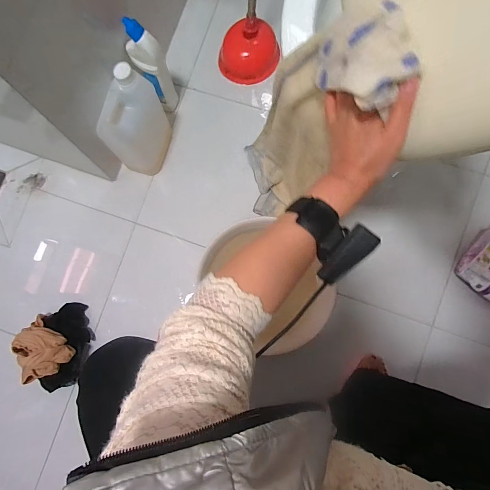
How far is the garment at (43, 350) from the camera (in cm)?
72.7
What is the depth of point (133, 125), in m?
0.68
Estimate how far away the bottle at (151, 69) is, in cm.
71.8
